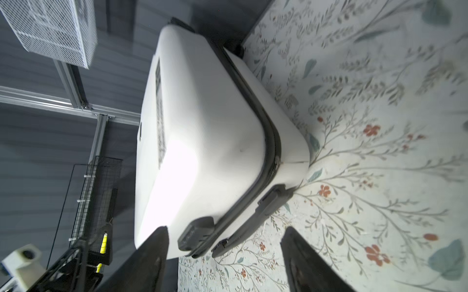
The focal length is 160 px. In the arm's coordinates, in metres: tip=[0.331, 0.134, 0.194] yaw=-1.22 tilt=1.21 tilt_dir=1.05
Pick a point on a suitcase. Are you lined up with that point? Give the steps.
Suitcase: at (223, 155)
Spot straight below the gripper: (365, 218)
Gap right in the image ≈ -0.033 m
Gap up in the image ≈ 0.055 m
Image right, in the arm's axes = (cos(yaw), sin(yaw)) = (cos(-1.22), sin(-1.22)) = (0.344, -0.939)
Image up, in the arm's axes = (-sin(yaw), cos(yaw)) = (0.939, 0.344)
Move = gap right × image right + gap up × image up = -0.033 × (0.344, -0.939) + 0.055 × (0.939, 0.344) = (0.040, 0.050) m
New position = tip + move = (0.331, 0.134) + (0.040, 0.050) = (0.371, 0.184) m
Distance to move = √(0.040² + 0.050²) = 0.064 m
Lined up (within 0.02 m)? 0.064 ≥ 0.02, so no
